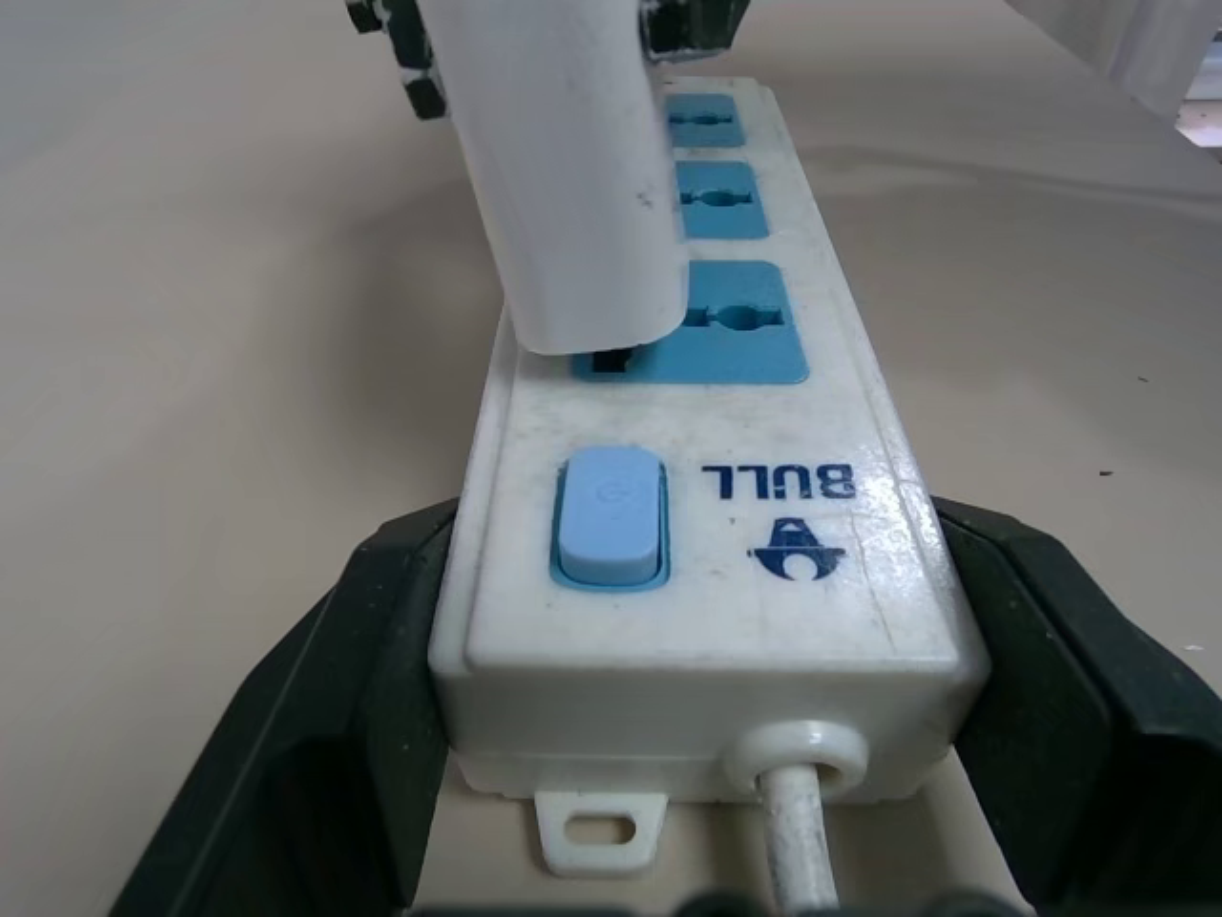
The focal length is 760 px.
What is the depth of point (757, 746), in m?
0.08
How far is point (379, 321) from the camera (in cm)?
16.6
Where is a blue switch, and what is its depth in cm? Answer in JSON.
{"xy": [608, 511], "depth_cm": 8.1}
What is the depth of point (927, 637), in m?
0.07
